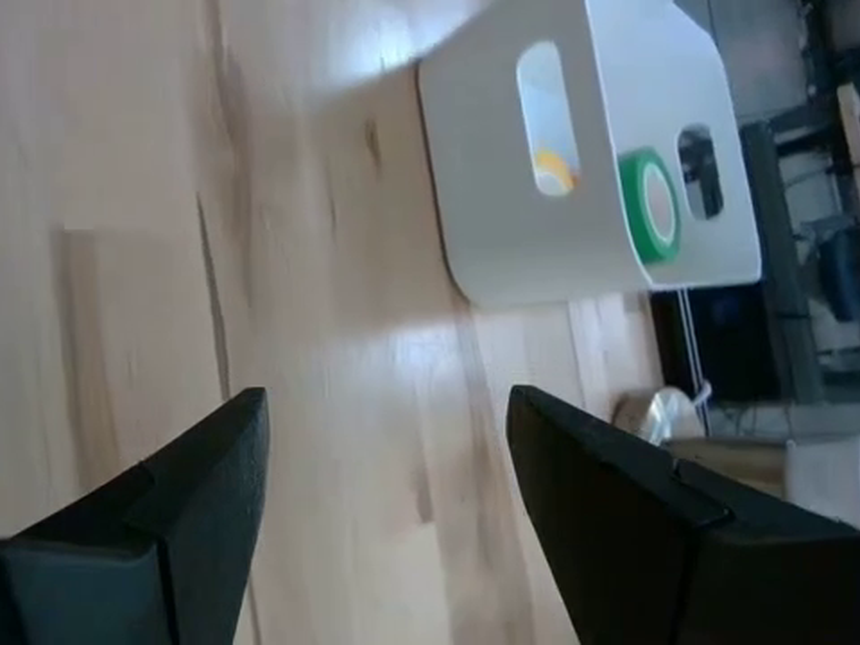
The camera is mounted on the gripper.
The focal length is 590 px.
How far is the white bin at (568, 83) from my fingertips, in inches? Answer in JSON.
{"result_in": 6.3}

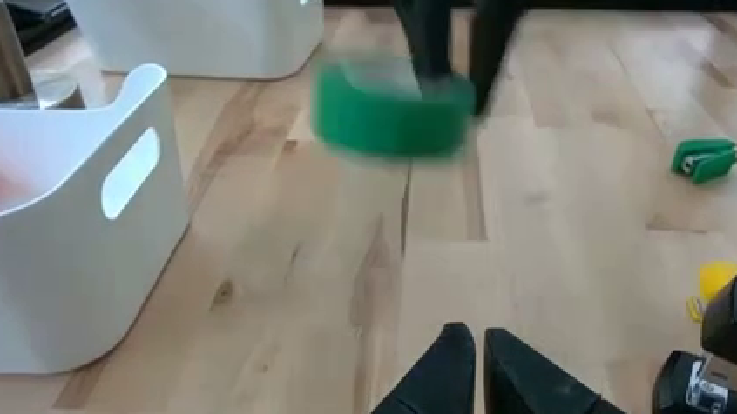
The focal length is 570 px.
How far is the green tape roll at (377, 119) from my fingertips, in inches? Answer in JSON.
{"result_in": 4.1}

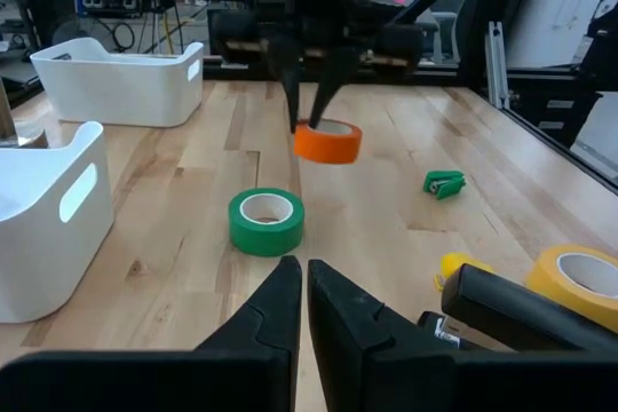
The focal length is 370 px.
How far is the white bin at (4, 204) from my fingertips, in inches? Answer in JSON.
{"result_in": 12.5}

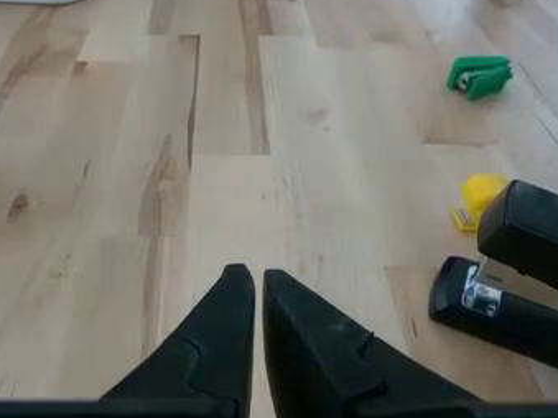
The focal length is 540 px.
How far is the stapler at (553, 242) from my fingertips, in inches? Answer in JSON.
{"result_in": 4.9}

